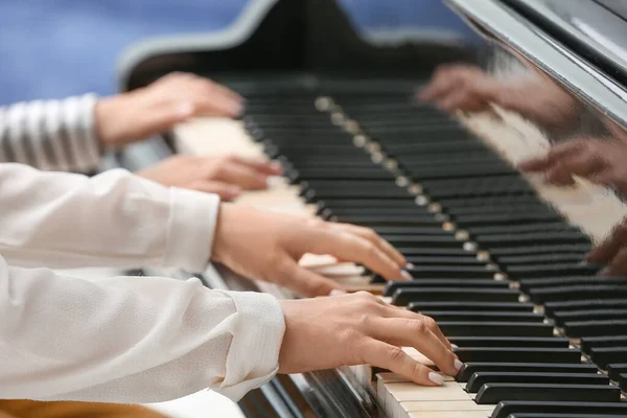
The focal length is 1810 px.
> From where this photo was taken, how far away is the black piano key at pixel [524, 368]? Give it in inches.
47.0 inches.
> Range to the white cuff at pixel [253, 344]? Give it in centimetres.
120.0 centimetres.
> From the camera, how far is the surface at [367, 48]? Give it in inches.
68.6 inches.
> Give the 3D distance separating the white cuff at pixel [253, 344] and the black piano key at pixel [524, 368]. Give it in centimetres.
18.0 centimetres.
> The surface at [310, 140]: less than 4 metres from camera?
Yes.
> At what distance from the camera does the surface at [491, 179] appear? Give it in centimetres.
142.6 centimetres.
